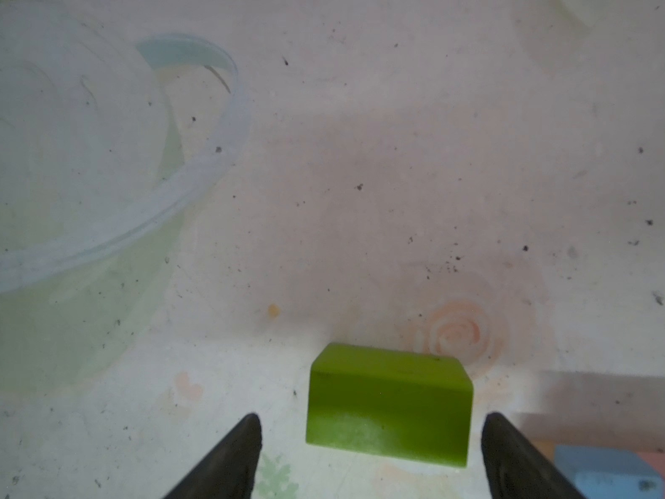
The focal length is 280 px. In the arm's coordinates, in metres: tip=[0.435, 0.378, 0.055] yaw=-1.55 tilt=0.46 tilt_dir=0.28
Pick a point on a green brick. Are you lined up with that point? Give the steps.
Green brick: at (390, 406)
Going straight down, the gripper lands at: (372, 413)
Gap right in the picture ≈ 0.006 m
Gap up in the picture ≈ 0.003 m
Picture right, in the arm's axes = (cos(yaw), sin(yaw)) = (cos(-1.55), sin(-1.55)) = (0.021, -1.000)
Picture up, in the arm's axes = (-sin(yaw), cos(yaw)) = (1.000, 0.021)
Move = gap right × picture right + gap up × picture up = 0.006 × (0.021, -1.000) + 0.003 × (1.000, 0.021) = (0.003, -0.006) m
New position = tip + move = (0.435, 0.378) + (0.003, -0.006) = (0.438, 0.372) m
Distance to move = √(0.003² + (-0.006)²) = 0.007 m
Lined up (within 0.02 m)? 0.007 < 0.02, so yes
